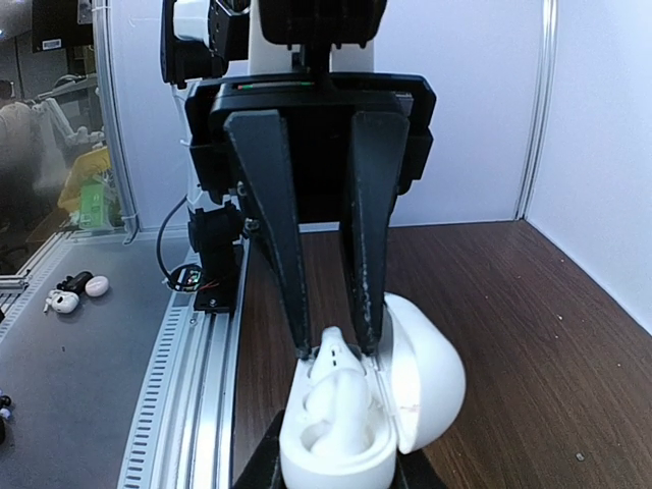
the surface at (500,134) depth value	30.0 inches
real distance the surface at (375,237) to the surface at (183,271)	23.3 inches
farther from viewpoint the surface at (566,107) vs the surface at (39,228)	The surface at (39,228)
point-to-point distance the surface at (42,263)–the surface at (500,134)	45.8 inches
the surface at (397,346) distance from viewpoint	3.2 inches
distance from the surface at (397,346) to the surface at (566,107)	34.1 inches
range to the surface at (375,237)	3.9 inches
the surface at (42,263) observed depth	24.5 inches
